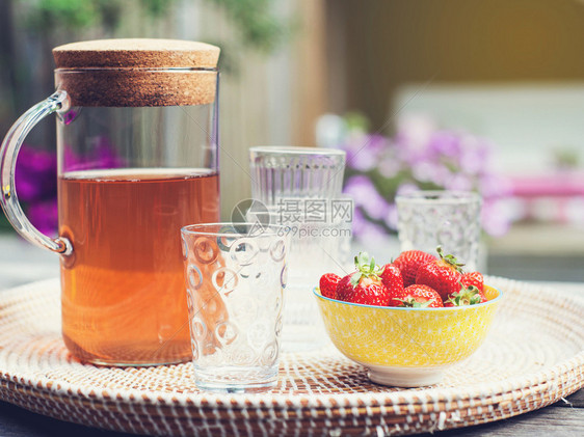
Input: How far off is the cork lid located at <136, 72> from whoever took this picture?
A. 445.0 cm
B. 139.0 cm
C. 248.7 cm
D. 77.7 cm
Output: D
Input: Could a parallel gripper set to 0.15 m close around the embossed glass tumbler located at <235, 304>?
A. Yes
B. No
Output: A
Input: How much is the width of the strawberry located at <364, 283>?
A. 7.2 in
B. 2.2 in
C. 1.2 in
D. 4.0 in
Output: C
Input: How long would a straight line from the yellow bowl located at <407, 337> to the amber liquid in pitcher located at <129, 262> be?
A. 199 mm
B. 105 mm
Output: A
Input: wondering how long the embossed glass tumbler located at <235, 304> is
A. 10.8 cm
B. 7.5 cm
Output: A
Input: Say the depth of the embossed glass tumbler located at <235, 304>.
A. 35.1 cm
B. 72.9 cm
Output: B
